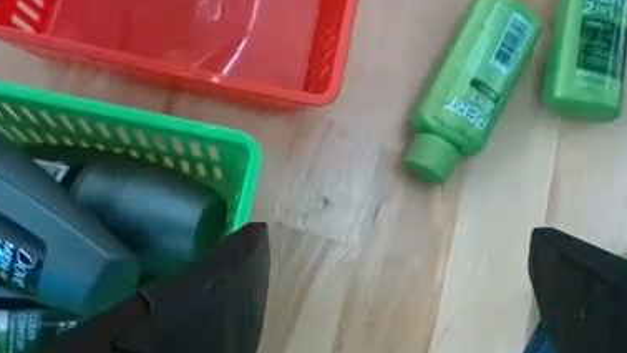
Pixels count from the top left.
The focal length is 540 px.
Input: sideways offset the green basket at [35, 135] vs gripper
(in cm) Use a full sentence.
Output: The arm's lateral step to align the jaws with the green basket at [35, 135] is 14 centimeters left.
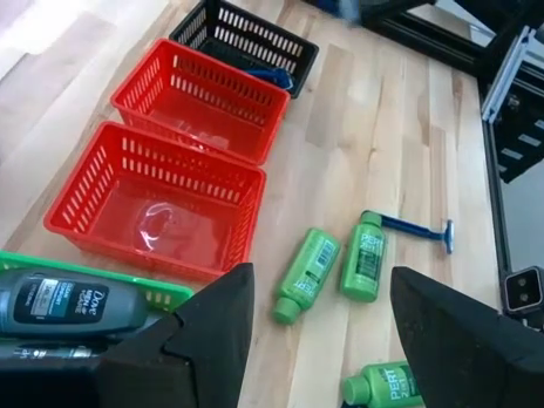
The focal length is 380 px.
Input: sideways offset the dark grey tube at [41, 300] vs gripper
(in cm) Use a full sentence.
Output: The arm's lateral step to align the jaws with the dark grey tube at [41, 300] is 17 centimeters left.
